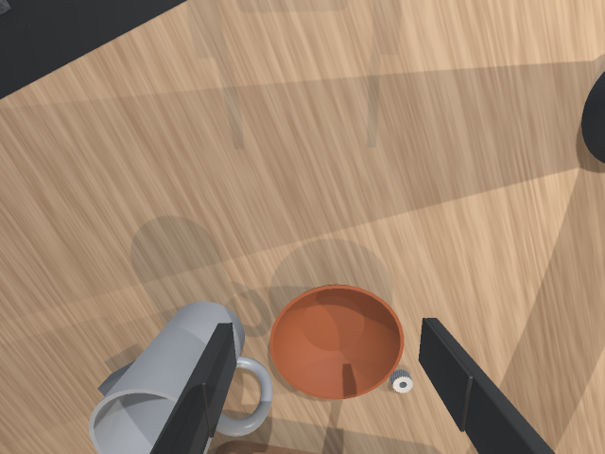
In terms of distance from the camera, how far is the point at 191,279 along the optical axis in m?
0.24

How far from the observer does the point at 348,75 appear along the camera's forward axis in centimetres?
19.7

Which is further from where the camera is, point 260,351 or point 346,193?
point 260,351

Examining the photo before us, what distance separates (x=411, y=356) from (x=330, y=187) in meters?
0.19

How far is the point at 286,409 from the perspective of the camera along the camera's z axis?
280 millimetres

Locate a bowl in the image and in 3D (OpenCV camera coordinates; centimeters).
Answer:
(337, 341), at (3.4, 11.4, 25.3)

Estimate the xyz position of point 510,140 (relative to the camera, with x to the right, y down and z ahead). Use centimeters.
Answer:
(17.0, -7.0, 20.7)

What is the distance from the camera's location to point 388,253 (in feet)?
0.77

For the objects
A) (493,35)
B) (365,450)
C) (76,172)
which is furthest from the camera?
(365,450)

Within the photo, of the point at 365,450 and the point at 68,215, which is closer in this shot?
the point at 68,215

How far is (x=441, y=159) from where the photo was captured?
0.695 feet

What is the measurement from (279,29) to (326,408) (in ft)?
1.18

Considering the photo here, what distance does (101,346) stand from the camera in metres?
0.26

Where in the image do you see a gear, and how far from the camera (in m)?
[401,381], 0.257 m

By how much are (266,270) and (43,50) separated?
4.850 ft

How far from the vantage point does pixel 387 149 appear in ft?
0.69

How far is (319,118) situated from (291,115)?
0.02m

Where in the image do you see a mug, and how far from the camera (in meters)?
(167, 378), 0.162 meters

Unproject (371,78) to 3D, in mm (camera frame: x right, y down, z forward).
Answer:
(53, -116, 198)

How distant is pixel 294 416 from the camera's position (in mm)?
282
